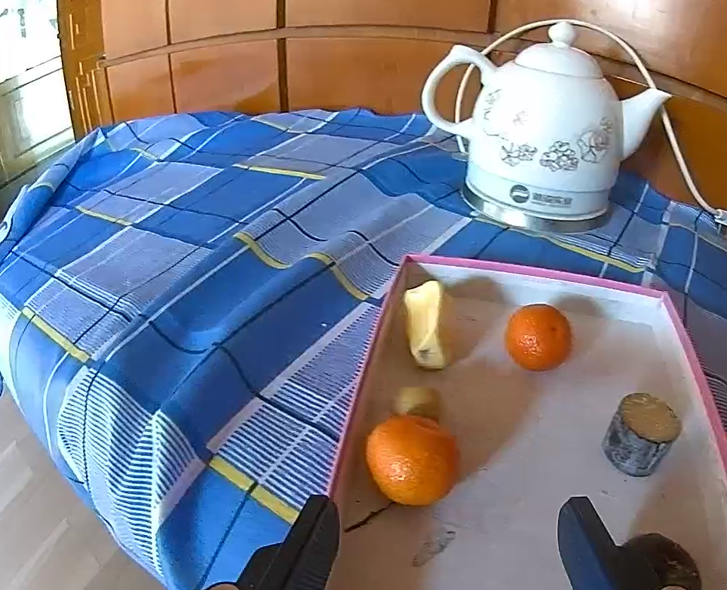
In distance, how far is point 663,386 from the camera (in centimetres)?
23.6

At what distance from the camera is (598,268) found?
348mm

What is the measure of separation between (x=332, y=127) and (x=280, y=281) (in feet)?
1.46

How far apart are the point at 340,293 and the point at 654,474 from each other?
22.9 cm

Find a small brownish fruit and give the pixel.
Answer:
(417, 400)

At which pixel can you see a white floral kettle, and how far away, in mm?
(544, 139), 359 mm

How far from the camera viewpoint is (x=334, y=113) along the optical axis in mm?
722

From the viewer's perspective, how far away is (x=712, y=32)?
35.2 cm

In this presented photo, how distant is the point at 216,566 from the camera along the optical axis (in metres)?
0.18

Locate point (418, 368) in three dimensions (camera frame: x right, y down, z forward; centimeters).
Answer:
(3.1, 4.1, 25.9)

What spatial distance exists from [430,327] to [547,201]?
0.22m

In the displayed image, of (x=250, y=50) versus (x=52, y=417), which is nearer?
(x=52, y=417)

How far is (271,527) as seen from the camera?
18.9 centimetres

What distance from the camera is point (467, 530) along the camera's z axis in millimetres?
178

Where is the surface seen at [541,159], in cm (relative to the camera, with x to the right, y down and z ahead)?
(14.6, -12.2, 36.7)

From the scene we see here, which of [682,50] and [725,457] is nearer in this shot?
[725,457]

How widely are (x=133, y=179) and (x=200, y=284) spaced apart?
378mm

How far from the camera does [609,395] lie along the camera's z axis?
0.23 meters

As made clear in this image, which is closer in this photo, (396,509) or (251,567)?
(251,567)

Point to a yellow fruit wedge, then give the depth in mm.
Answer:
(427, 325), 248 mm
